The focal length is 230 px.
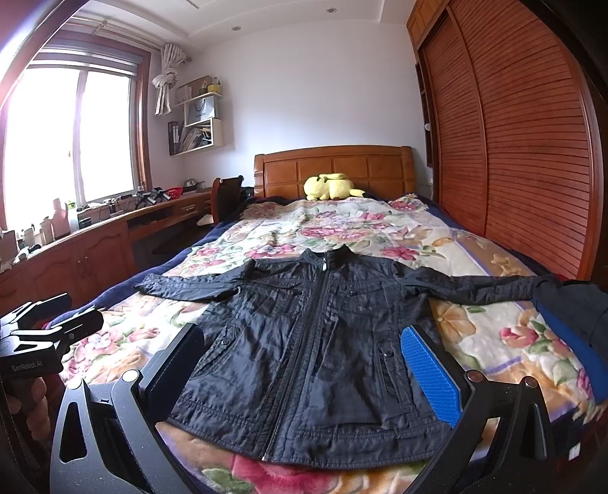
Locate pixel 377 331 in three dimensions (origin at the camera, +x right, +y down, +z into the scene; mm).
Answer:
(113, 112, 346)

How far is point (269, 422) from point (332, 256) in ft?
1.474

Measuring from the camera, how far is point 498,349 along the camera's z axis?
0.263m

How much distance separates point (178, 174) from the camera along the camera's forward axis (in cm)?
208.4

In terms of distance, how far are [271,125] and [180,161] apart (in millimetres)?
993

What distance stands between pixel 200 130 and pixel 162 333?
2337 mm

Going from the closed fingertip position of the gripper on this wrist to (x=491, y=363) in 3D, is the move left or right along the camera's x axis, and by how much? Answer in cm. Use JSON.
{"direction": "right", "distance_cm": 27.0}

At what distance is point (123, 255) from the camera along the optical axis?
3.560 ft

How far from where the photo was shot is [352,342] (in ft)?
1.063

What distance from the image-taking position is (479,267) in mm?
490

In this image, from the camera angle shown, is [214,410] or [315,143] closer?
[214,410]

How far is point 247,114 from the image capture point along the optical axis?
204.0 centimetres

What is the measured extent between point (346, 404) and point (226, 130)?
2.563 m

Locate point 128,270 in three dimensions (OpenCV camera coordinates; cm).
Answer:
(-101.1, 6.8, 112.2)

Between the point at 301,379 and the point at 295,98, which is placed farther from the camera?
the point at 295,98

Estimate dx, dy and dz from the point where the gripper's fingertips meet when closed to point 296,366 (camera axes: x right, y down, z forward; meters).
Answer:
(-0.011, 0.103, 0.161)

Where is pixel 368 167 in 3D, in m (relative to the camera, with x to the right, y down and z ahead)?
(0.558, -0.788, 1.940)

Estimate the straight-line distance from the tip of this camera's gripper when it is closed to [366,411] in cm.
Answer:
15.9

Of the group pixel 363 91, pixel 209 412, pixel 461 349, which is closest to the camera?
pixel 209 412

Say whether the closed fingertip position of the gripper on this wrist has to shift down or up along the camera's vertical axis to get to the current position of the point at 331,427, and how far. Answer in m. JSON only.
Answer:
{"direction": "down", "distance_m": 0.130}

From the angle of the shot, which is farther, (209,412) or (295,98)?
(295,98)

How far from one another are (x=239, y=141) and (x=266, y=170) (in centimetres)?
46.3

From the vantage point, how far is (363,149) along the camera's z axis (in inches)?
75.22

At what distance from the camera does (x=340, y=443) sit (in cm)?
17.5

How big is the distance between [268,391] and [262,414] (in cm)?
3.4

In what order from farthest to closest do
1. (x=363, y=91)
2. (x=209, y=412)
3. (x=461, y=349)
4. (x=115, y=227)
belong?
(x=363, y=91) → (x=115, y=227) → (x=461, y=349) → (x=209, y=412)

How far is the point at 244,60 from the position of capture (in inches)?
70.14
